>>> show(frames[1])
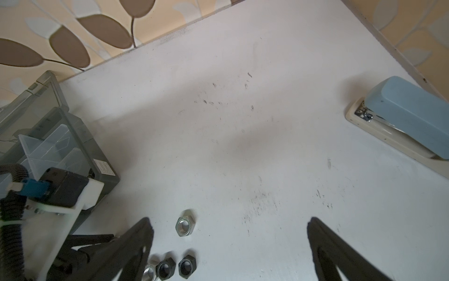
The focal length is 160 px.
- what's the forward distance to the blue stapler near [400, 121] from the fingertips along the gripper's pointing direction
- Approx. 11.1 cm.
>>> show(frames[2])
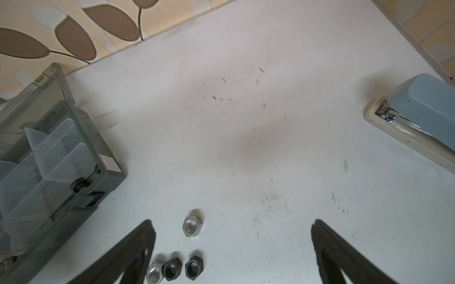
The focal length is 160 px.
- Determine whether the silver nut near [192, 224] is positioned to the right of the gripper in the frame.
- No.
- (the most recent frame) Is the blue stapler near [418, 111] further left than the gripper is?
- No.
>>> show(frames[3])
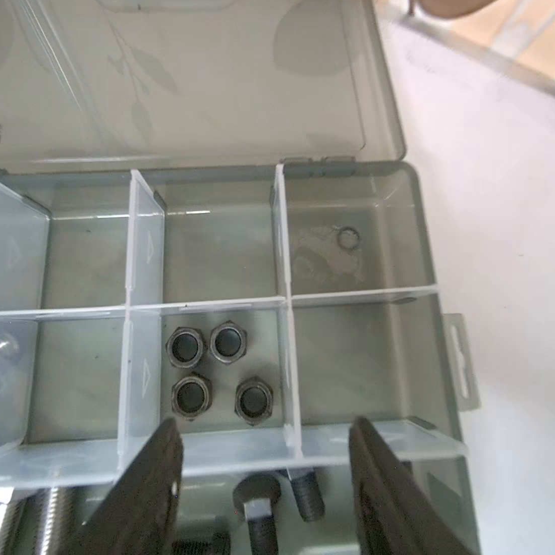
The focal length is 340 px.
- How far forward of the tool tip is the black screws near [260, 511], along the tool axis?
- Approx. 3.2 cm.
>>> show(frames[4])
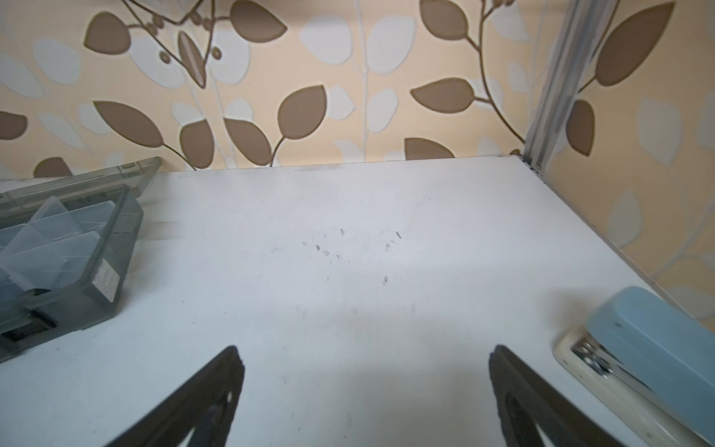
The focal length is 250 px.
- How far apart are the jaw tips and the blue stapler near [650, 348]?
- Approx. 16.0 cm.
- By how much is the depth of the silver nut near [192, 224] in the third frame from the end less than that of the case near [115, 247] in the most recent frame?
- 3.7 cm.
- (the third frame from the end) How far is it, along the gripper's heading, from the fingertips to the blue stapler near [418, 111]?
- Approx. 10.3 cm.
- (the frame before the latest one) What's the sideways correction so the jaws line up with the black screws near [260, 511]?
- 0.2 cm to the left.
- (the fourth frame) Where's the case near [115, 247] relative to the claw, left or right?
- Left.
